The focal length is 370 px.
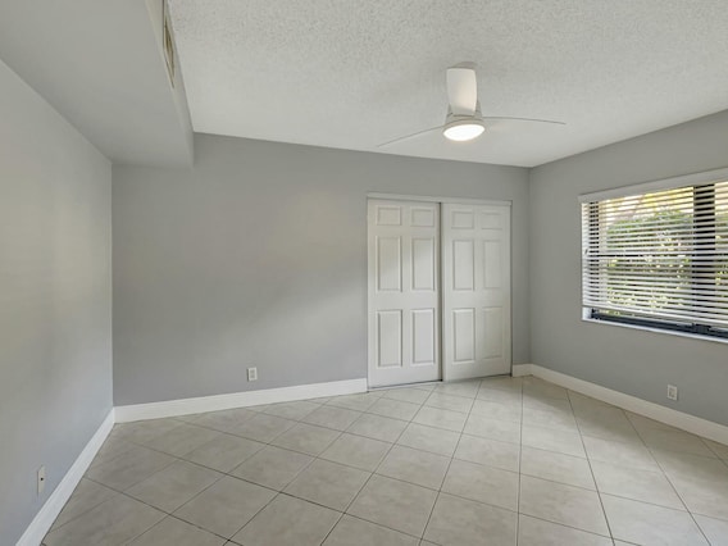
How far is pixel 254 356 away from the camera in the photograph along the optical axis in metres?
3.49

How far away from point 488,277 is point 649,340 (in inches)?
63.4

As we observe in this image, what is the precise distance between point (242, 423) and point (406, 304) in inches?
80.6

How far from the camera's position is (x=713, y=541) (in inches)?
73.1

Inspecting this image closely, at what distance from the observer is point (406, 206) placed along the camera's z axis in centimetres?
413

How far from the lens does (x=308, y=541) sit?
1798mm

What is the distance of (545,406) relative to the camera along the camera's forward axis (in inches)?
141

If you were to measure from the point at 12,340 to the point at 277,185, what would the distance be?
2416 mm

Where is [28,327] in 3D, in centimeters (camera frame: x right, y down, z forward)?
(-162, 26, 171)

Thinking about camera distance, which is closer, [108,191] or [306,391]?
[108,191]

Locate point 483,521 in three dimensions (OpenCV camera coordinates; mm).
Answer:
(627, 1307, 1972)

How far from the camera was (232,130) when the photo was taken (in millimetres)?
3249

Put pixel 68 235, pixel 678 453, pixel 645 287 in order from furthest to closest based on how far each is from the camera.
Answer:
1. pixel 645 287
2. pixel 678 453
3. pixel 68 235

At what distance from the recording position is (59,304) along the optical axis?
2054 mm

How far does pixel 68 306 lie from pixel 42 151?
2.97ft

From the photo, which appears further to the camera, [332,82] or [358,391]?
[358,391]

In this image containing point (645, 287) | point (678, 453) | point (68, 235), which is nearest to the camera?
point (68, 235)

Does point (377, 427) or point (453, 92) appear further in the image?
point (377, 427)

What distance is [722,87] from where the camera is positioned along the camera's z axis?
2.54 meters

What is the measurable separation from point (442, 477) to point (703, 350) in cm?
237

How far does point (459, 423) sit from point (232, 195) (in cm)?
288

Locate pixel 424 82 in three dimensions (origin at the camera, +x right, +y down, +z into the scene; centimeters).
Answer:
(39, -124, 243)

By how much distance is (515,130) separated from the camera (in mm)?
3274
